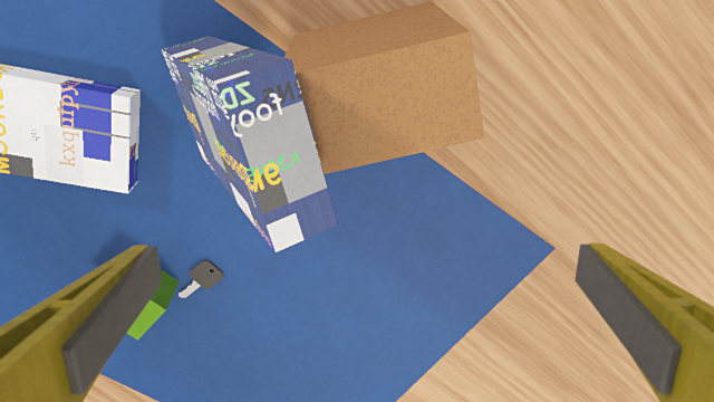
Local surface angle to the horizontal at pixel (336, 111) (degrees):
0 deg
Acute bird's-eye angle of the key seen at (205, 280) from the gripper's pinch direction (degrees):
40 deg
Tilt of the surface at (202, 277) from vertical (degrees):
90 deg
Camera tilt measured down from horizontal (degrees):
64 deg
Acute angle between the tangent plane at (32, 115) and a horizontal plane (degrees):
0 deg
